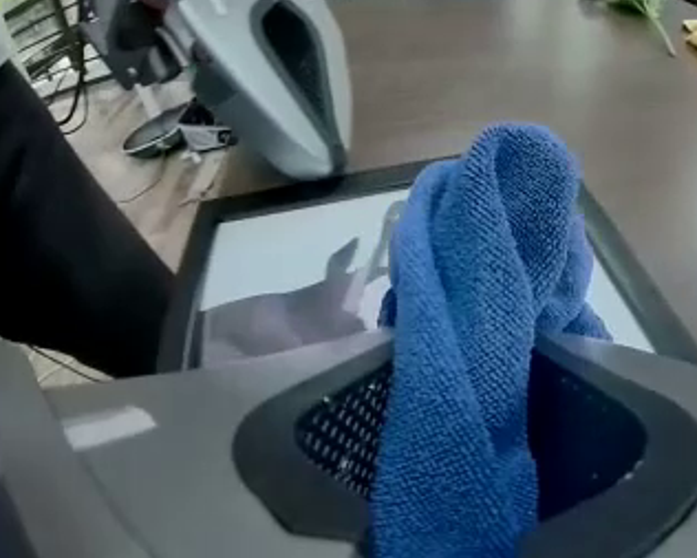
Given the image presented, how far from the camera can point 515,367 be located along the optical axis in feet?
0.252

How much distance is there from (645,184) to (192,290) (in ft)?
0.802

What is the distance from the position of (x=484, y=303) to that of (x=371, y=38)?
35.4 centimetres

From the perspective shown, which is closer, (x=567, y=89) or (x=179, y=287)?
(x=179, y=287)

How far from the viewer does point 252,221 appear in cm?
17.7

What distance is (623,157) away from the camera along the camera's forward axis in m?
0.149

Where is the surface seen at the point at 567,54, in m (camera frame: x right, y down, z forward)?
(0.207, -0.218, 0.228)

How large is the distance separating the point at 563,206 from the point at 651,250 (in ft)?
0.306

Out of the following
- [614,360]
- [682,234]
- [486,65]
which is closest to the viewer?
[614,360]

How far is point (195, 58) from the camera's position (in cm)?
12.6

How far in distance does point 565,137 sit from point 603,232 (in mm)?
90

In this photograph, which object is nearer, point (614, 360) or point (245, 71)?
point (614, 360)

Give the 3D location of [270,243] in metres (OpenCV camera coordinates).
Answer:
(-0.037, -0.016, 0.168)

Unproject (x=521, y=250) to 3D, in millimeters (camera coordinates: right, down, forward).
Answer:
(45, -6, 82)

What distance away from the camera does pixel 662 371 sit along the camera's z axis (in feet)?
0.182

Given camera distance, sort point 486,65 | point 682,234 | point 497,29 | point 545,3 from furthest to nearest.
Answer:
point 545,3 > point 497,29 > point 486,65 > point 682,234

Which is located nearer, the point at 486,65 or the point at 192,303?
the point at 192,303

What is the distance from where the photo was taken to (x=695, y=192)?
0.395ft

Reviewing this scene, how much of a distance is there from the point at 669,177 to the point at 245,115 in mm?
238

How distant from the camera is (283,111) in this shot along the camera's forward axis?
141 mm

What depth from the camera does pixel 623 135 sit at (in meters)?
0.157

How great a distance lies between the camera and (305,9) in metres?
0.148

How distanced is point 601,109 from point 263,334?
0.260 meters
